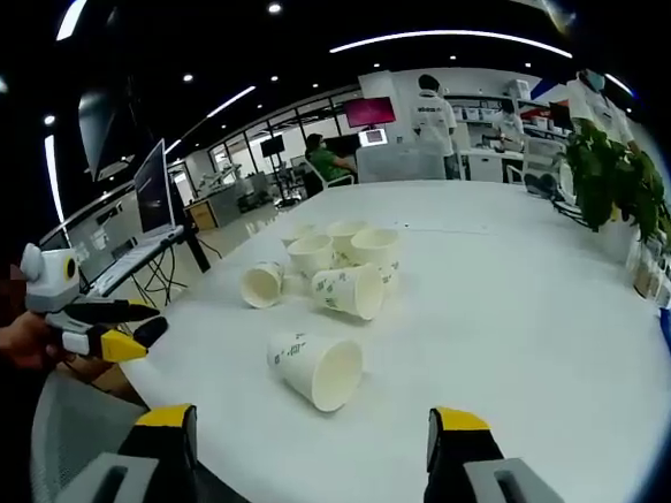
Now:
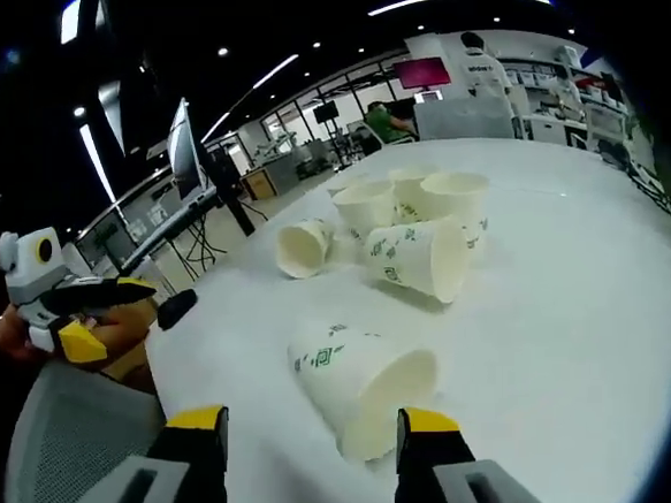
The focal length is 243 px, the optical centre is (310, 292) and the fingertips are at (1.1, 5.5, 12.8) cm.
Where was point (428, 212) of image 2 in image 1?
[356, 258]
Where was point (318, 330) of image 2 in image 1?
[286, 337]
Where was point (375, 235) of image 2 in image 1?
[319, 276]
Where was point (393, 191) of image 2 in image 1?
[331, 244]
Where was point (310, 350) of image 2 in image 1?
[285, 347]
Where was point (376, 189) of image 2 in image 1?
[320, 243]
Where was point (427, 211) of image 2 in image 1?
[355, 258]
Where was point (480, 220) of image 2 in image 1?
[392, 263]
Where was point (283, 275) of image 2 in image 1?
[246, 306]
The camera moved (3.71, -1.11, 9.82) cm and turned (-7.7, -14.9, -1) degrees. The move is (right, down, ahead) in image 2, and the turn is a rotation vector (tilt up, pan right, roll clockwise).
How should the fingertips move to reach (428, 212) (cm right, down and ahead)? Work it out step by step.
Match in image 1: (356, 258)
Lens distortion: too large to triangulate
Depth by eye ≈ 21.1 cm
Right of the camera ≈ 11.7 cm
Down from the camera ≈ -8.0 cm
From the fingertips = (right, down, depth) − fingertips = (11.7, -8.0, 21.1) − (1.1, 5.5, 12.8) = (10.6, -13.5, 8.3) cm
Between the fingers? no
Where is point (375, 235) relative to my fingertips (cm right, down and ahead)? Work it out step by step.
Match in image 1: (319, 276)
Lens distortion: too large to triangulate
Depth by eye ≈ 22.3 cm
Right of the camera ≈ 6.3 cm
Down from the camera ≈ -5.5 cm
From the fingertips = (right, down, depth) − fingertips = (6.3, -5.5, 22.3) − (1.1, 5.5, 12.8) = (5.2, -11.0, 9.5) cm
Between the fingers? no
